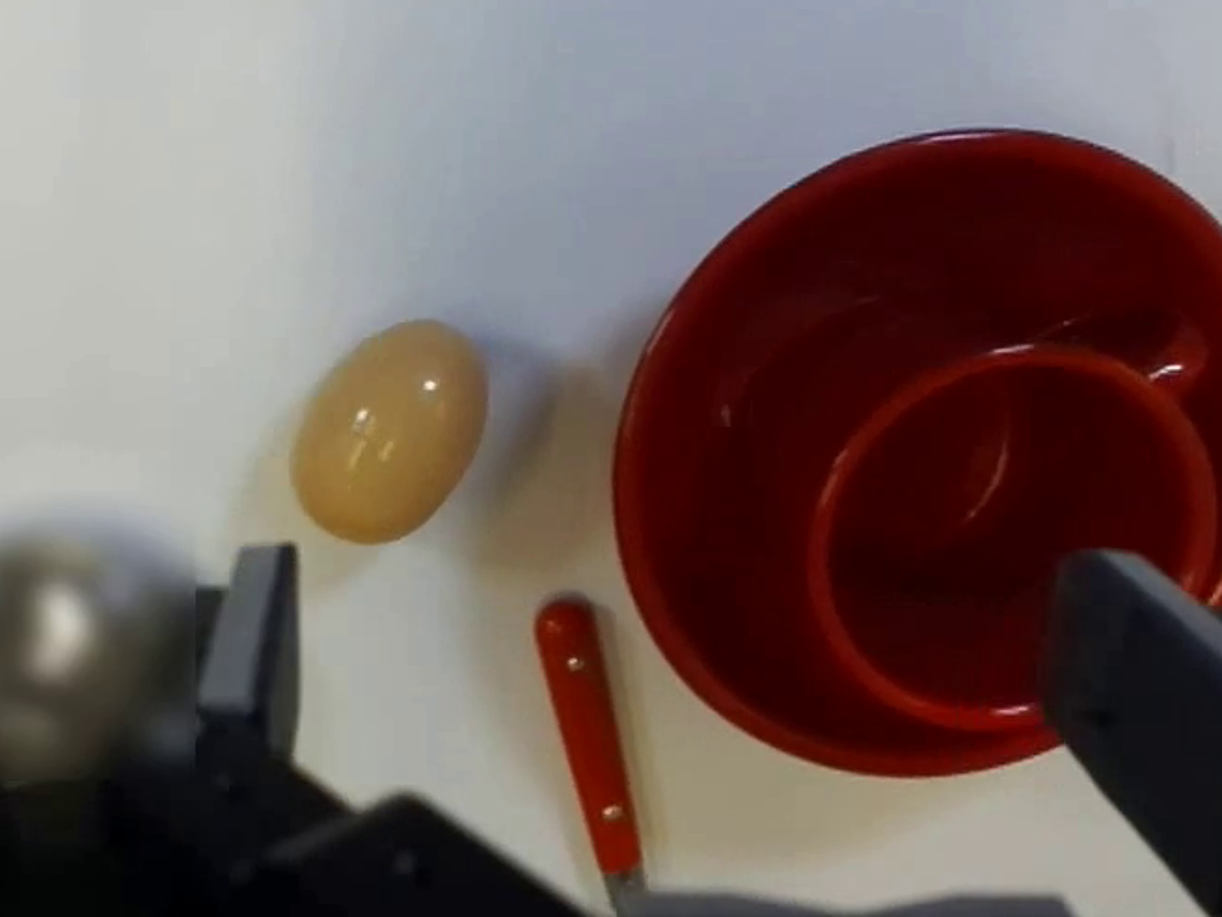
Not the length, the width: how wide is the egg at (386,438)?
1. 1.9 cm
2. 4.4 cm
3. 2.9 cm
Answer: 2
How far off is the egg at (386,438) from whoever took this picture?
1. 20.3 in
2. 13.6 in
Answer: 2
